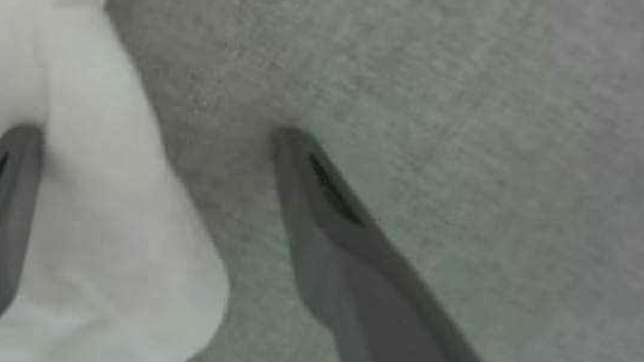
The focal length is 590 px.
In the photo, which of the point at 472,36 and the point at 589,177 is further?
the point at 589,177

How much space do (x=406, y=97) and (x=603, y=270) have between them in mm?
70

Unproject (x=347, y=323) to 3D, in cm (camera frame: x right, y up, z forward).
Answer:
(0.3, -1.8, 8.2)

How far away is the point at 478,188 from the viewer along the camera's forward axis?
0.406 ft

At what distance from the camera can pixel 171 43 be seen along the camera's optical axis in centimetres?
9.0

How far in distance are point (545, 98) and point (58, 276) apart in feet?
0.314

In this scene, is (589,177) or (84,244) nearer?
(84,244)

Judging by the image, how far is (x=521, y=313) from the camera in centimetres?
14.5

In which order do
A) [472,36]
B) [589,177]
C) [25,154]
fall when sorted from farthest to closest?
[589,177], [472,36], [25,154]

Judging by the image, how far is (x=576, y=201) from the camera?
0.137m

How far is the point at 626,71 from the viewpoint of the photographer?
127mm

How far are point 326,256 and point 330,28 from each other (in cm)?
3.7

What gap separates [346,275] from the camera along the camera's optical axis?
83 mm

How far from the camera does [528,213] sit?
0.435ft

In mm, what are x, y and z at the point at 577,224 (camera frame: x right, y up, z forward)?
(51, -8, 140)

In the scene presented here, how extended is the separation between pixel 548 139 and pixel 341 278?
0.062 metres

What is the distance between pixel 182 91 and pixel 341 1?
0.030m

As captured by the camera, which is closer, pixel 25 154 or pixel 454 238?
pixel 25 154

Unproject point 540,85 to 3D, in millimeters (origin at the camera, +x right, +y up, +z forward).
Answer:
(38, 18, 119)

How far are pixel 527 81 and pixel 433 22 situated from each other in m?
0.024

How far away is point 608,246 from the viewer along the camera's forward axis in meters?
0.147

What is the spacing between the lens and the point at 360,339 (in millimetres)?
78

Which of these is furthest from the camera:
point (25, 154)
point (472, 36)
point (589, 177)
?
point (589, 177)
